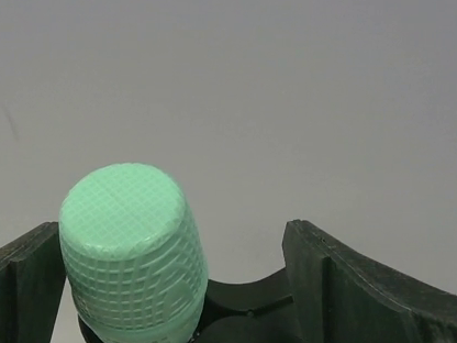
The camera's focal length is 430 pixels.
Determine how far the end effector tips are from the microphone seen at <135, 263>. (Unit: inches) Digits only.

1.6

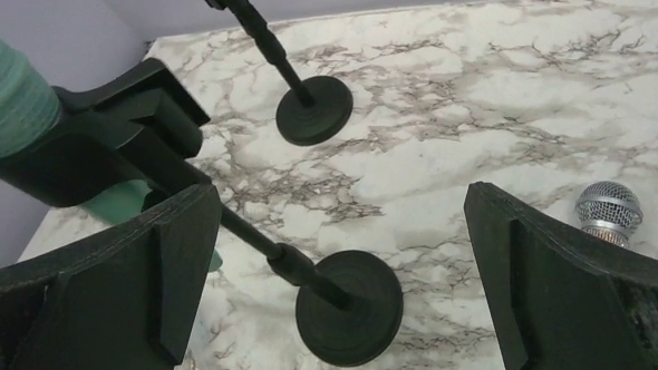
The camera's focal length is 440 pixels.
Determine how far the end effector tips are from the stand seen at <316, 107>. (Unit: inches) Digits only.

17.2

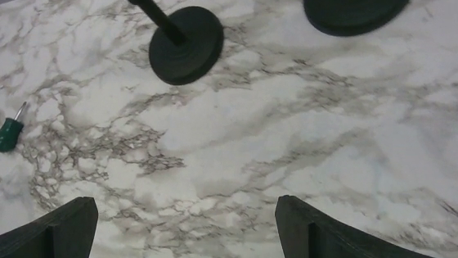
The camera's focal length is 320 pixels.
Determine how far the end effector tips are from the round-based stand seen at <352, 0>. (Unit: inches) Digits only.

12.2

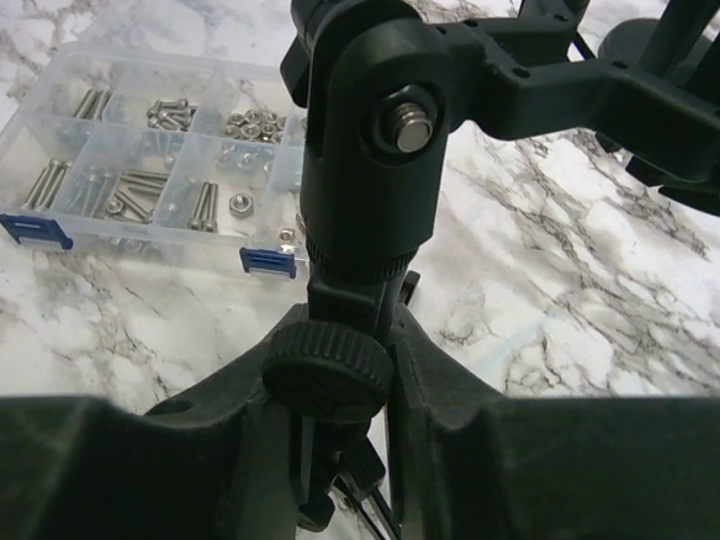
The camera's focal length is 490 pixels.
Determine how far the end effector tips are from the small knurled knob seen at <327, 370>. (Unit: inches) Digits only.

2.4

